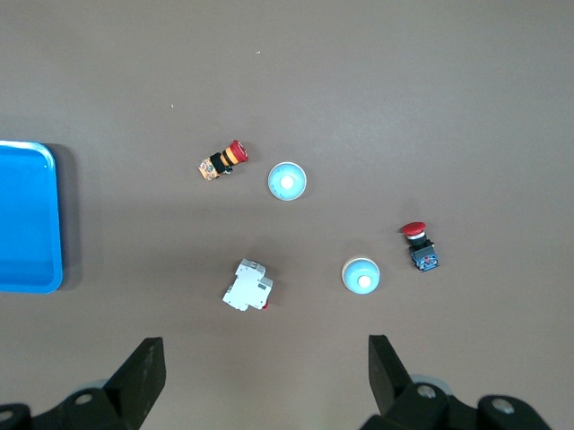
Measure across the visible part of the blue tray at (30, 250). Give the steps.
Real size: about 26.1 cm
Opposite edges: (31, 142), (31, 292)
Apparent size = 292 - 142 = 150 px
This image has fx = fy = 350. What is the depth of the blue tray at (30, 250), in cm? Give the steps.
Depth = focal length * real size / apparent size = 350 * 26.1 / 150 = 60.9 cm
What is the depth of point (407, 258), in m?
0.598
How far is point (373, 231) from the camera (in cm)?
59.4
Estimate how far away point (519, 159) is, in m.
0.562
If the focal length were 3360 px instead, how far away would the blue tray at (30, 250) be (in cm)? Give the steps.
Depth = focal length * real size / apparent size = 3360 * 26.1 / 150 = 584.6 cm
